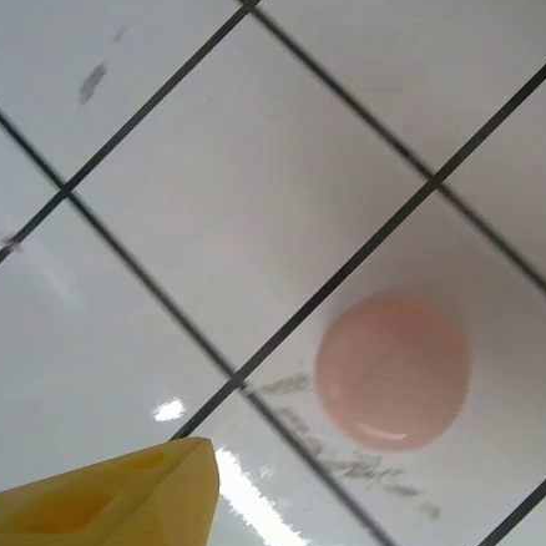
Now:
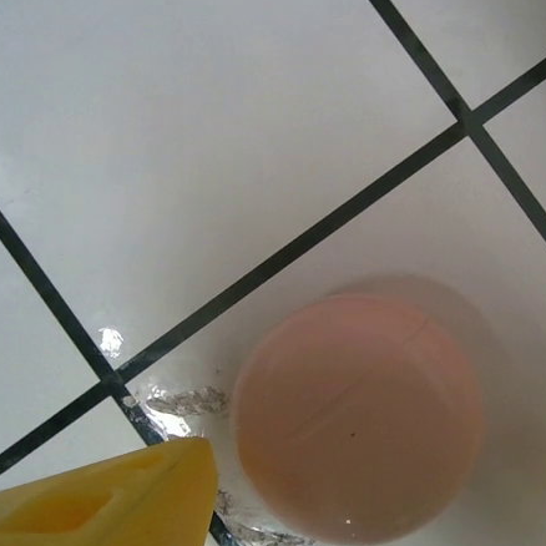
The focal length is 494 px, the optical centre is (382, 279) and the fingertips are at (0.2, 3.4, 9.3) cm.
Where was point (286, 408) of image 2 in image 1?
[348, 371]
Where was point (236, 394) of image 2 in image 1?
[314, 374]
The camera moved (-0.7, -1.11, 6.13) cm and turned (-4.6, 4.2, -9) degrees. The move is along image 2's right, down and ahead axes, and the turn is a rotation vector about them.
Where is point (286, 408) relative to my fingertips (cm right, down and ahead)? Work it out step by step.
Same point in image 1: (348, 371)
Lens distortion: small
With the camera's turn undone = (348, 371) rotated by (4.6, -4.2, 9) degrees = (301, 322)
Disparity in y = 322 - 408 = -86 px
Pixels from centre = 322 - 279 = 43 px
Depth = (focal length · move down - pixels from centre · move ahead) / disparity = (494 · (-1.11) - 43 · 6.13) / (-86) = (-548.34 - 263.59) / (-86) = -811.93 / (-86) = 9.4 cm
Right of the camera = (x - centre x) · depth / focal length = (286 - 382) · 9.4 / 494 = -1.8 cm
Down from the camera = (y - centre y) · depth / focal length = (408 - 279) · 9.4 / 494 = 2.5 cm
From the fingertips = (right, down, depth) - fingertips = (-1.8, 2.5, 9.4) - (0.2, 3.4, 9.3) = (-2.0, -0.9, 0.1) cm
If I closed now, would that point be between the fingertips? maybe
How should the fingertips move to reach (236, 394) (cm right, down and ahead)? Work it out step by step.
Same point in image 1: (314, 374)
Lens distortion: small
With the camera's turn undone = (314, 374) rotated by (4.6, -4.2, 9) degrees = (267, 320)
Disparity in y = 320 - 394 = -74 px
Pixels from centre = 320 - 279 = 41 px
Depth = (focal length · move down - pixels from centre · move ahead) / disparity = (494 · (-1.11) - 41 · 6.13) / (-74) = (-548.34 - 251.33) / (-74) = -799.67 / (-74) = 10.8 cm
Right of the camera = (x - centre x) · depth / focal length = (236 - 382) · 10.8 / 494 = -3.2 cm
Down from the camera = (y - centre y) · depth / focal length = (394 - 279) · 10.8 / 494 = 2.5 cm
From the fingertips = (right, down, depth) - fingertips = (-3.2, 2.5, 10.8) - (0.2, 3.4, 9.3) = (-3.4, -0.9, 1.5) cm
If I closed now, would that point be between the fingertips? no
